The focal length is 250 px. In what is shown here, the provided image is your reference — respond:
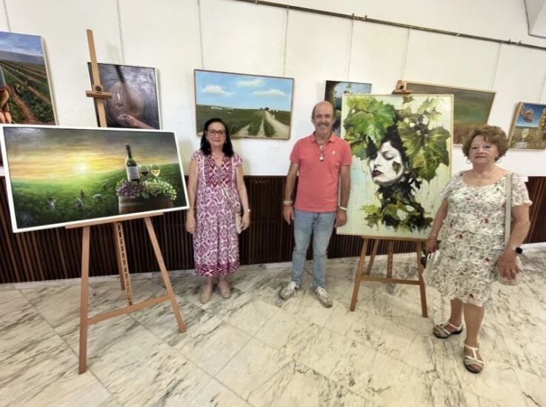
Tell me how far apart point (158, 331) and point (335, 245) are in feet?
6.52

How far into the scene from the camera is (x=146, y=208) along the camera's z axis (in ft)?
5.67

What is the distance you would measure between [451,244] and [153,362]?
2.08m

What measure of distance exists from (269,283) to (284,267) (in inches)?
14.5

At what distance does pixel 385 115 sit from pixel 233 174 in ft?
4.27

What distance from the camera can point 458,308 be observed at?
72.7 inches

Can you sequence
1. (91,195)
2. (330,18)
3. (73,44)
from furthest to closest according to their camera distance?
(330,18), (73,44), (91,195)

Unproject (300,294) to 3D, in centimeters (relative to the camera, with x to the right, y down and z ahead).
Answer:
(26, 86, 236)

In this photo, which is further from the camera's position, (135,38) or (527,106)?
(527,106)

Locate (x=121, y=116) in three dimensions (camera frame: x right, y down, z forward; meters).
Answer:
(-1.29, -0.74, 2.13)

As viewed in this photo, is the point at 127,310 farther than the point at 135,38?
No

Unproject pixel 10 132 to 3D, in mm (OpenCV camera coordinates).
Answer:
(-1408, -381, 1343)

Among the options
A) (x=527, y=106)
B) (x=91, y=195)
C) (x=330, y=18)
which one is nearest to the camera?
(x=91, y=195)

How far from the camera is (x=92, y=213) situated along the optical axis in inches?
60.9

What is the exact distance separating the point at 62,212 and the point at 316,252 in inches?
72.5

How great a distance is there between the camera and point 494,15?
2.63 meters

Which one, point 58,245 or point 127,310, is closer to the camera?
point 127,310

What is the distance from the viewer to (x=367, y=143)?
201 centimetres

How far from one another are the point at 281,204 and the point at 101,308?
1.85 meters

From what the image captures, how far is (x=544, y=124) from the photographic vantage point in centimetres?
312

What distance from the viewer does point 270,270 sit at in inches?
110

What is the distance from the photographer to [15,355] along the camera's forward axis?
163cm

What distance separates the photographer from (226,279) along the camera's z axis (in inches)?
97.8
